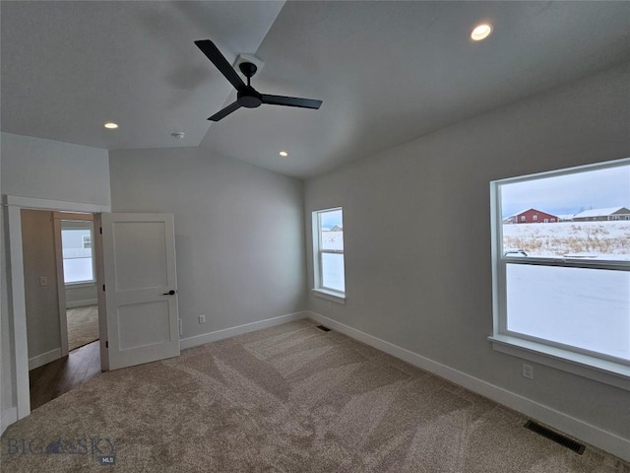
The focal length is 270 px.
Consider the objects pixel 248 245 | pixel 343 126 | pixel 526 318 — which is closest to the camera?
pixel 526 318

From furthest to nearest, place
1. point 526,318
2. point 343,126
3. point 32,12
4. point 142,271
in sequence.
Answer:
point 142,271
point 343,126
point 526,318
point 32,12

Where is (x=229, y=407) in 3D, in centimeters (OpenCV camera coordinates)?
(-79, 159, 254)

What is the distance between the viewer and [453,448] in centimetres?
196

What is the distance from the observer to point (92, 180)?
3305 millimetres

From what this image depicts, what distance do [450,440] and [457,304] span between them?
3.85 ft

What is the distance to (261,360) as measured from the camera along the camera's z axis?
3.46 meters

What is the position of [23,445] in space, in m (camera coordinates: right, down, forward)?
(-2.31, 1.65, 2.16)

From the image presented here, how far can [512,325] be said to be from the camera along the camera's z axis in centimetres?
244

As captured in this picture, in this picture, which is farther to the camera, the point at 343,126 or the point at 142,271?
the point at 142,271

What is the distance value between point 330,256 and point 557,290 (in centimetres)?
310

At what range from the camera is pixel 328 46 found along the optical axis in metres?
1.85

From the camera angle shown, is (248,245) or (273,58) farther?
(248,245)

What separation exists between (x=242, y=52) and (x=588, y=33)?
215 centimetres

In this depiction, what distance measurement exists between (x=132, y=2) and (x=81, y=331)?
5.49m

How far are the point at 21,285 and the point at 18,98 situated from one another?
166 cm

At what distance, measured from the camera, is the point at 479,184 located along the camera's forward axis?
2527 millimetres

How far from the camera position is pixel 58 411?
2.56 metres

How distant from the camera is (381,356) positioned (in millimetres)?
3455

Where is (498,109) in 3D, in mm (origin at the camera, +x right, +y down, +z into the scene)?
(1598, -1101, 2373)

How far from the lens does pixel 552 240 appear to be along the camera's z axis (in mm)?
2217

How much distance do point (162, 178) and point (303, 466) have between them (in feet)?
12.2

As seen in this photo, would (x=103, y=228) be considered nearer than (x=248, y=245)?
Yes
